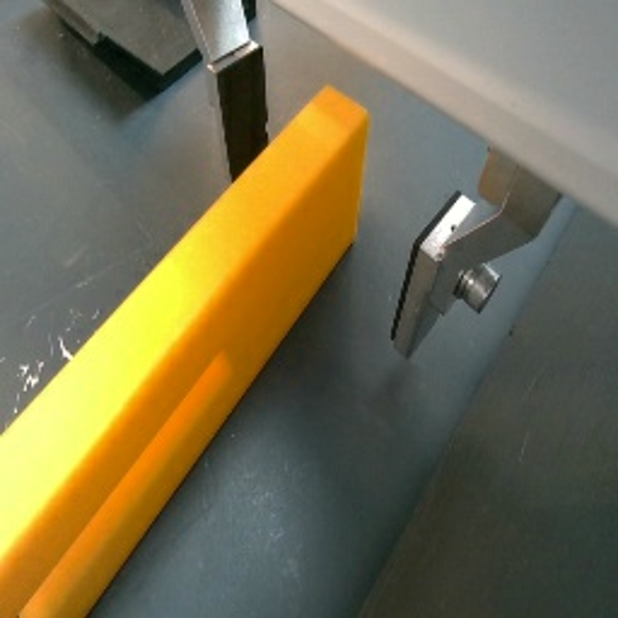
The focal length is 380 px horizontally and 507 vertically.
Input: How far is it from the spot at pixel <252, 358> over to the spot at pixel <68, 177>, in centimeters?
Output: Approx. 13.5 centimeters.
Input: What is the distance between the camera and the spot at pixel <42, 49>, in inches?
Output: Approx. 9.4 inches.
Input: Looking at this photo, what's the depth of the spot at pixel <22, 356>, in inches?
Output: Approx. 6.0 inches.
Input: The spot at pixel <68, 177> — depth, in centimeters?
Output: Approx. 19.3 centimeters.
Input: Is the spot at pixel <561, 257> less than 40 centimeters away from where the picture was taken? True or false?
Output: True.
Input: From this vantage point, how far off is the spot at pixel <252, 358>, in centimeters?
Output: Approx. 13.4 centimeters.
